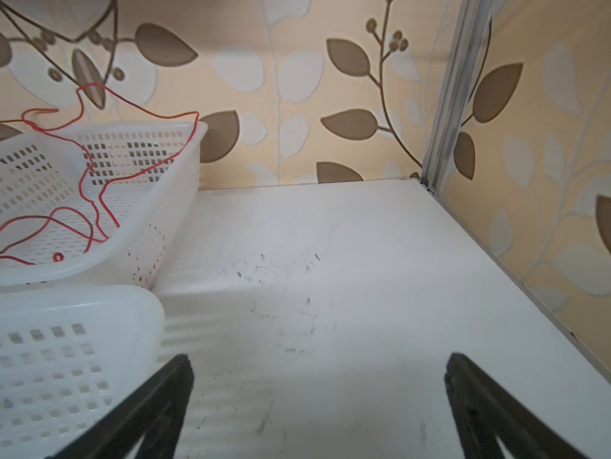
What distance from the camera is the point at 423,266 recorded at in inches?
12.30

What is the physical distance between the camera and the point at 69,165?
0.441 meters

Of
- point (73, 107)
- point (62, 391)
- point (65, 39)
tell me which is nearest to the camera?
point (62, 391)

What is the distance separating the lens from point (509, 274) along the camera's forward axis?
0.297m

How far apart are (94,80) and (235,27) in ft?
0.762

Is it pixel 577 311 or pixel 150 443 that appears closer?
pixel 150 443

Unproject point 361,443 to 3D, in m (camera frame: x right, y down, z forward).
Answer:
(0.040, 0.140, 0.182)

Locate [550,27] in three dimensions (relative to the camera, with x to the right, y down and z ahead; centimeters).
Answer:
(29.6, -22.9, 28.7)

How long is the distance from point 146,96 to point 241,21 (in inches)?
7.55

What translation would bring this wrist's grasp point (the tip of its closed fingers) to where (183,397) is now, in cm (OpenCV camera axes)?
(-4.7, 0.7, -0.1)

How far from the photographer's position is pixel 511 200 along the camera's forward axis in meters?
0.360

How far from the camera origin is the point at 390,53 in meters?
0.416

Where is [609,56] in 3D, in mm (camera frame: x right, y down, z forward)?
(304, -162, 234)

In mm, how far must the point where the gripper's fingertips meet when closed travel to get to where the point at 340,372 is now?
144

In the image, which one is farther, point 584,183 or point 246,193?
point 246,193

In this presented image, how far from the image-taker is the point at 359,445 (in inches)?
7.14

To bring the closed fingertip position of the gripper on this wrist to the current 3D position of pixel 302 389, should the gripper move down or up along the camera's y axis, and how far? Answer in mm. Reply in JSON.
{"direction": "down", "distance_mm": 73}

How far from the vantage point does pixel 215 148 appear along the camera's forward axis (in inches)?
18.77

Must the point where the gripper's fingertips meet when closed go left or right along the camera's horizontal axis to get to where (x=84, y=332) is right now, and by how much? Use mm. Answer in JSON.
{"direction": "left", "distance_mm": 131}

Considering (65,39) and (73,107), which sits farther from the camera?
(73,107)

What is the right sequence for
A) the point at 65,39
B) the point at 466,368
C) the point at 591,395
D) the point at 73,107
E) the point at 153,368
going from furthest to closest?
the point at 73,107, the point at 65,39, the point at 591,395, the point at 153,368, the point at 466,368

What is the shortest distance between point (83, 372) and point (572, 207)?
1.546 ft

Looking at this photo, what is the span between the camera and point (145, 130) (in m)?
0.442

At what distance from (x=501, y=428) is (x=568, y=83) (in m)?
0.389

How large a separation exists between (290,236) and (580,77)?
0.378 meters

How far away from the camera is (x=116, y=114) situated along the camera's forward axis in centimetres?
43.9

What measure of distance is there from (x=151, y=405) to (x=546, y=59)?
0.475m
